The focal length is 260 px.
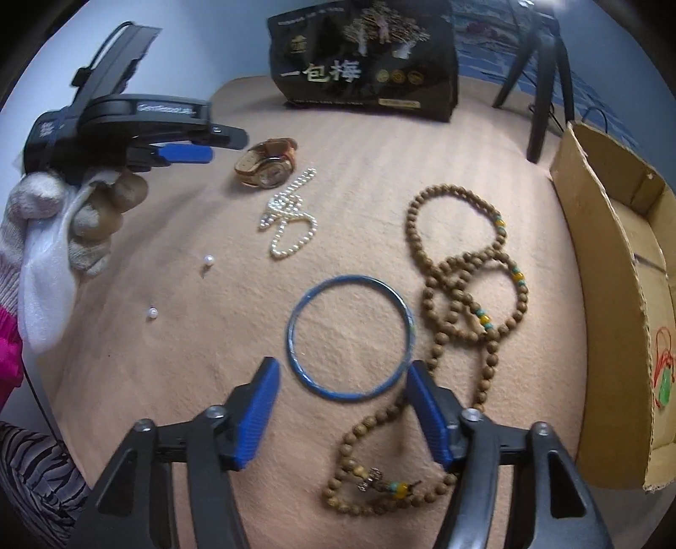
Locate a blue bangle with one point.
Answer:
[351,336]

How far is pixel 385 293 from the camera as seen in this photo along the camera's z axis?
0.148 meters

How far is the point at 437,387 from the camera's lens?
0.091 metres

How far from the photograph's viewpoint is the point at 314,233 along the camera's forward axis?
17.7 cm

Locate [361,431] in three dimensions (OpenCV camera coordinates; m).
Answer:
(0.010, 0.068, 0.117)

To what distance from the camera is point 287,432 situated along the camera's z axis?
4.89 inches

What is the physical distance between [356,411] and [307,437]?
0.098ft

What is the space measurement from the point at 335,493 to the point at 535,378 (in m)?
0.123

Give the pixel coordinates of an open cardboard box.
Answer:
[613,304]

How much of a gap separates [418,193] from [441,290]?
0.083 m

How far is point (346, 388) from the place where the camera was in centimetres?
12.9

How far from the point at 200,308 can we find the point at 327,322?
3.86 inches

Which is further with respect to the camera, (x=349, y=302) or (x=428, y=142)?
(x=428, y=142)

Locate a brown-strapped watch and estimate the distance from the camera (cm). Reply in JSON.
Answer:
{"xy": [268, 169], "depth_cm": 20.4}

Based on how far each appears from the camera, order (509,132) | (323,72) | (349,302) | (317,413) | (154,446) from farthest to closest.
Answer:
(323,72) → (509,132) → (349,302) → (317,413) → (154,446)

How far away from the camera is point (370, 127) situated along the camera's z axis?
23.3 centimetres

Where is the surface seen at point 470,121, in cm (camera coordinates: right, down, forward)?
(14.9, -19.6, 22.1)

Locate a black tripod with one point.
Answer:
(545, 85)

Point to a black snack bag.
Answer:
[363, 63]

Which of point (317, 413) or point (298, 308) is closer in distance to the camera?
point (317, 413)

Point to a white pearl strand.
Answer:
(290,220)

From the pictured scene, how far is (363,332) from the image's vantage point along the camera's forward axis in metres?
0.141

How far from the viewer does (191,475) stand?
45 mm
